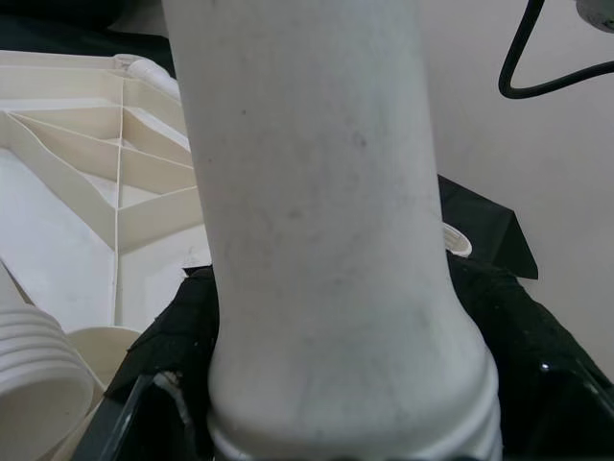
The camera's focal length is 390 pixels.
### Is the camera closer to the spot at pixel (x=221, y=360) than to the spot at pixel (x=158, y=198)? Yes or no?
Yes.

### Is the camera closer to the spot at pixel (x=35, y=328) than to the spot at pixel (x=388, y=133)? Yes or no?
No.

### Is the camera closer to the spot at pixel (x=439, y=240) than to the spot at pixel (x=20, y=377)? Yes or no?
Yes.

